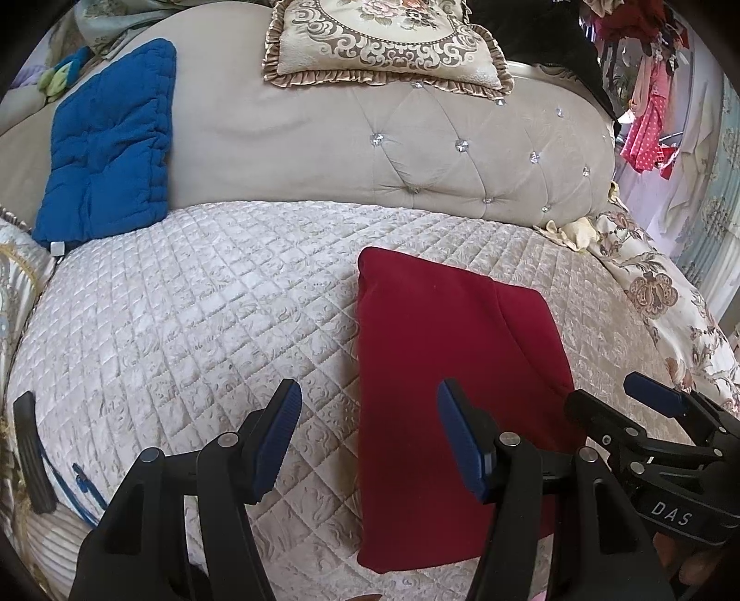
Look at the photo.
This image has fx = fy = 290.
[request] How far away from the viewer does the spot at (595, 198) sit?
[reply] ~20 inches
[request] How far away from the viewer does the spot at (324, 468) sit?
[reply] ~8 inches
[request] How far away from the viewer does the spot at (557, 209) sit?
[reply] ~21 inches
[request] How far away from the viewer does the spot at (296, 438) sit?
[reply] ~8 inches
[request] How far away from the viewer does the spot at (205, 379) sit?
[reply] ~9 inches
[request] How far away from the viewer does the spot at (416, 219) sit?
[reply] ~20 inches
